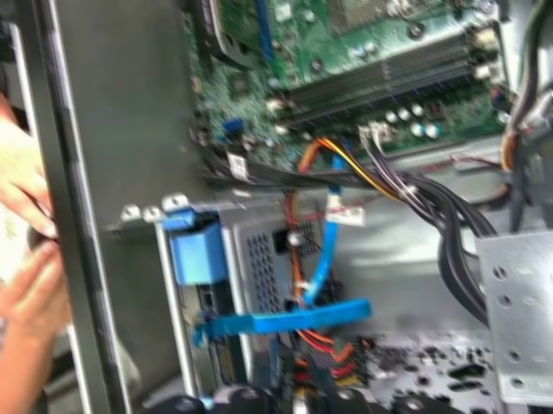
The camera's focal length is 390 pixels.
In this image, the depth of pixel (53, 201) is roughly 222 millimetres.
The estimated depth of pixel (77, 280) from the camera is 218 millimetres.
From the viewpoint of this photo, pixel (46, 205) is 421 millimetres away.
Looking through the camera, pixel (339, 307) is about 171 millimetres away.
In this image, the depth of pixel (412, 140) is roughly 279 millimetres.
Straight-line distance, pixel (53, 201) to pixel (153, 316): 103 millimetres.
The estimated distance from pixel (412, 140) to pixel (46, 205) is 384 millimetres.
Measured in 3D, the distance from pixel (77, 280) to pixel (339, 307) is 151 millimetres.
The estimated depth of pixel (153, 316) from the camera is 268 millimetres.
